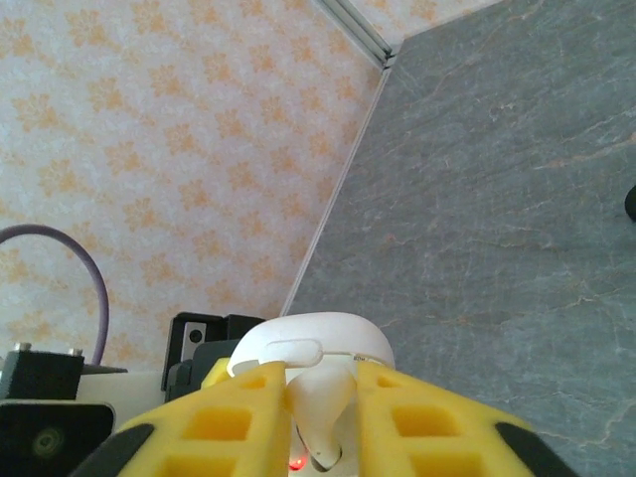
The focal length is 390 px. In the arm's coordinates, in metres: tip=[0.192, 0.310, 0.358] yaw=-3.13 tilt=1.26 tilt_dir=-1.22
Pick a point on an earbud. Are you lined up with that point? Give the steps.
Earbud: at (321, 392)
Where the gripper would land, going straight down: (323, 381)
Offset right in the picture ≈ 0.002 m
Offset up in the picture ≈ -0.003 m
Picture right, in the arm's axes = (cos(yaw), sin(yaw)) = (cos(-3.13), sin(-3.13)) = (-1.000, -0.012)
Picture up, in the arm's axes = (-sin(yaw), cos(yaw)) = (0.012, -1.000)
Move = offset right × picture right + offset up × picture up = 0.002 × (-1.000, -0.012) + (-0.003) × (0.012, -1.000) = (-0.002, 0.003) m
New position = tip + move = (0.192, 0.310) + (-0.002, 0.003) = (0.190, 0.313) m
Distance to move = √((-0.002)² + 0.003²) = 0.004 m
Lined up (within 0.02 m)? 0.004 < 0.02, so yes
